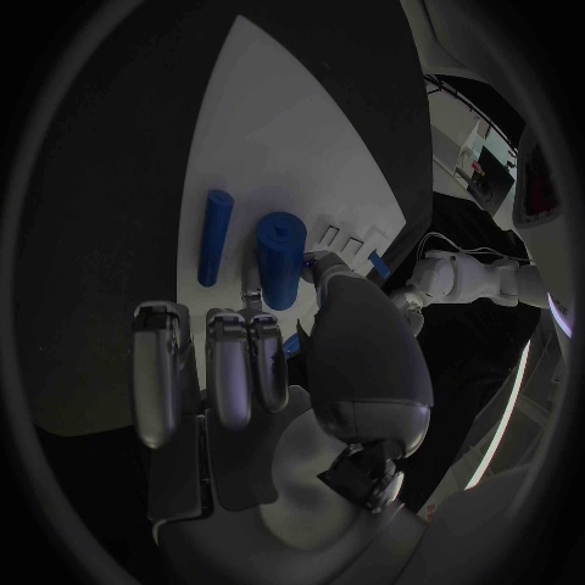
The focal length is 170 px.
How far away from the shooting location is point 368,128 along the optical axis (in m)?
0.10

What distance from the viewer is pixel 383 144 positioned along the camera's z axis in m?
0.12

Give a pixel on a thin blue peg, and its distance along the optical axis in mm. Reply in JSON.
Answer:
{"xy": [216, 235], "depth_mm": 80}

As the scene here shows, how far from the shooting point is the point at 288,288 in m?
0.12

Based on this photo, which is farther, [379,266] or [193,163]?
[379,266]

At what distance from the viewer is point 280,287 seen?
11.9cm

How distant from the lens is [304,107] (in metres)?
0.07

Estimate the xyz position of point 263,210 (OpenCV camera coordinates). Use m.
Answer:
(-0.017, -0.044, 0.105)

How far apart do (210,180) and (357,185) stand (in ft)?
0.43

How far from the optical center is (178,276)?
9.9 cm

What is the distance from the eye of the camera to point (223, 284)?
13.0 centimetres

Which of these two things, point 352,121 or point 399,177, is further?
point 399,177

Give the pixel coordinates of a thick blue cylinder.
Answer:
(282, 256)

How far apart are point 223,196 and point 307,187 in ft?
0.21

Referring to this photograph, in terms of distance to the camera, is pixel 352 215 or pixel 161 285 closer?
pixel 161 285

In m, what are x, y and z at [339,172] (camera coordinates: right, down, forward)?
(0.041, -0.078, 0.116)

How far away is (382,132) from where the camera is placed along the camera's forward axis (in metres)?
0.10

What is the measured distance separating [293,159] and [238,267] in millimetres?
76

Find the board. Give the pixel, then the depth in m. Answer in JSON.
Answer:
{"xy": [282, 134], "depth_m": 0.076}

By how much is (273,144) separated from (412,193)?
0.28m
